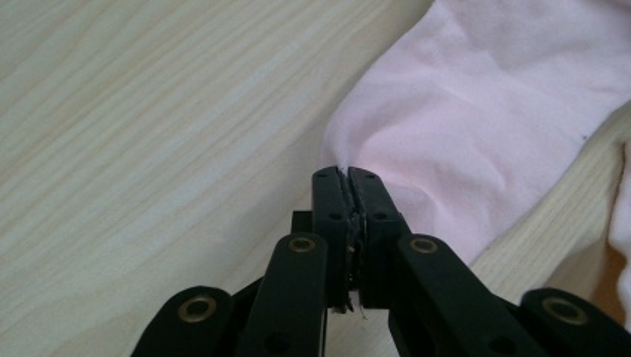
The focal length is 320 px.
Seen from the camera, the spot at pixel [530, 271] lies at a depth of 13 cm.
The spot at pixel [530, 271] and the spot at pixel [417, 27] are 11 cm apart.
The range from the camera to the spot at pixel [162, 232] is 13 cm.
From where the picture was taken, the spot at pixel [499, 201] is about 12 cm away.
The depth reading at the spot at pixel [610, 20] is 15 cm.
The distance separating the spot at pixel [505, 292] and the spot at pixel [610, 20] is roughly 14 cm.
